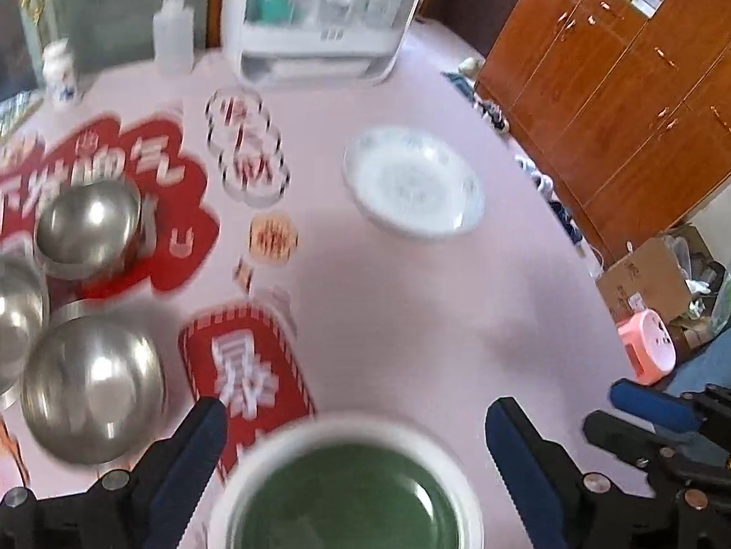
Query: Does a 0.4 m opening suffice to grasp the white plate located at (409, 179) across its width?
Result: Yes
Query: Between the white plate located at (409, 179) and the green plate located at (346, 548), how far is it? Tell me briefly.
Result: The distance is about 0.407 m.
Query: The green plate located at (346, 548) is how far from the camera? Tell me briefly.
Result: Close to 0.264 m.
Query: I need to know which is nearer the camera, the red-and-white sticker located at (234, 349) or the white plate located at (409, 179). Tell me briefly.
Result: That's the red-and-white sticker.
